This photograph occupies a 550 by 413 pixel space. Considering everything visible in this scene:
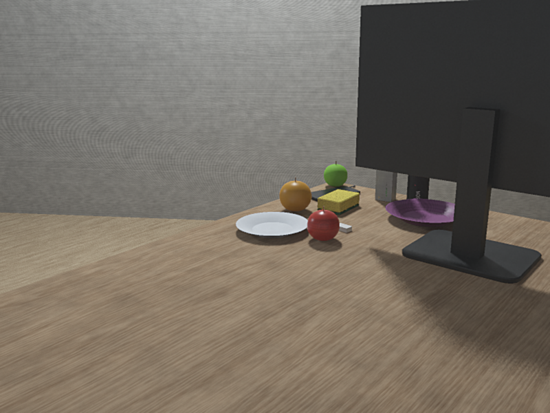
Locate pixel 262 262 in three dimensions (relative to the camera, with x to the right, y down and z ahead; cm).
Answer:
(-2.2, 10.5, 103.7)

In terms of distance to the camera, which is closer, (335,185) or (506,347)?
(506,347)

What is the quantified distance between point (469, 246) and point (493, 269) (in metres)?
0.067

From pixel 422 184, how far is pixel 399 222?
0.167 meters

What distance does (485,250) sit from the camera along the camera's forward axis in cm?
106.0

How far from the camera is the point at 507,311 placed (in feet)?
2.776

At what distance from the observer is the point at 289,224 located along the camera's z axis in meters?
1.231

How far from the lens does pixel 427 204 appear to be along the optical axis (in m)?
1.334

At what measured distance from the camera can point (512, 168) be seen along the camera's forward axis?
0.966 meters

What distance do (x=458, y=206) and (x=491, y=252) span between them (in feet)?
0.387

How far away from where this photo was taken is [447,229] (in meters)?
1.203

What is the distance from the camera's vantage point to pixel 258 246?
3.659 feet

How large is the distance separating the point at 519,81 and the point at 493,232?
373 millimetres

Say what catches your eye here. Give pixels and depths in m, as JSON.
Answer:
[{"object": "monitor", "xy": [459, 115], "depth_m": 1.004}, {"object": "sponge", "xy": [339, 202], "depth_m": 1.297}, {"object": "plate", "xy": [423, 211], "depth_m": 1.313}]

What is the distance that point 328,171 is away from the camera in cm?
152.6

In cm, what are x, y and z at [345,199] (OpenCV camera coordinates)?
(16.7, -1.7, 131.7)

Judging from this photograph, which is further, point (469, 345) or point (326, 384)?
point (469, 345)

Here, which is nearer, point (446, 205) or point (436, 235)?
point (436, 235)
